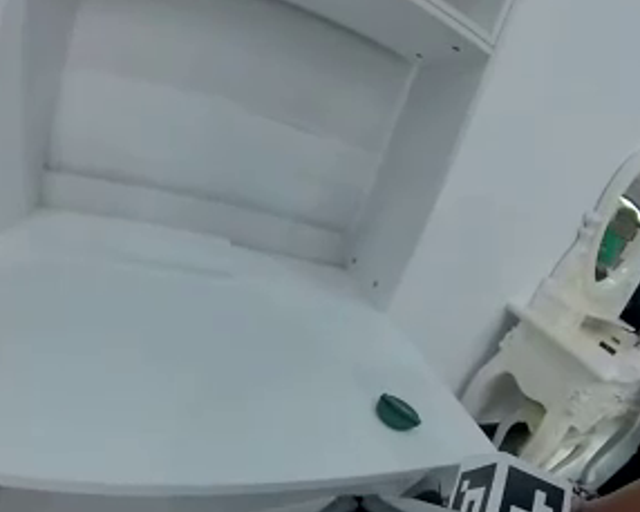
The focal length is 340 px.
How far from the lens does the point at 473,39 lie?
0.495 meters

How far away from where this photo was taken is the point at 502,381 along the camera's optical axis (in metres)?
1.155

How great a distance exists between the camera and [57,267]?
0.437 m

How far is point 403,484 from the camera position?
284mm

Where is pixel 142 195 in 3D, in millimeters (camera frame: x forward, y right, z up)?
(673, -361, 132)

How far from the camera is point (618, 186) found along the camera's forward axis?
3.383 feet

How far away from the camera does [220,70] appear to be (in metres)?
0.645

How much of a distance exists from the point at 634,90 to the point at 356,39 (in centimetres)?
106.7

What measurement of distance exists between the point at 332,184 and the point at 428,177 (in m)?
0.239

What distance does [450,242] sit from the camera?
94.6cm

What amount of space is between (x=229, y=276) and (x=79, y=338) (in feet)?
0.947

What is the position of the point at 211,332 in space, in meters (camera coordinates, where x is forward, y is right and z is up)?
(0.414, -0.139, -0.093)

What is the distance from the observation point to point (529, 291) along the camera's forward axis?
1.136 meters

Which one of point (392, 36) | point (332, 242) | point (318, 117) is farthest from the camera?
point (332, 242)

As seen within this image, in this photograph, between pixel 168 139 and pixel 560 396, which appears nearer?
pixel 168 139

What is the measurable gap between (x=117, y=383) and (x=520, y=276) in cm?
121.5

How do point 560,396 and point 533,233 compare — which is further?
point 533,233

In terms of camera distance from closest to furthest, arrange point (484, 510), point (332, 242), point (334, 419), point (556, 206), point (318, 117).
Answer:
point (484, 510)
point (334, 419)
point (318, 117)
point (332, 242)
point (556, 206)

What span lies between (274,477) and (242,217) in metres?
0.587

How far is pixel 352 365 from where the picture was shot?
0.439 meters

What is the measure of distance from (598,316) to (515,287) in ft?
1.596

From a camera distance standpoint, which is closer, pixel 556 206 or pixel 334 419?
pixel 334 419

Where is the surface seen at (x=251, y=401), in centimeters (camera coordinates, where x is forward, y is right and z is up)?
(31.9, -7.2, -14.4)
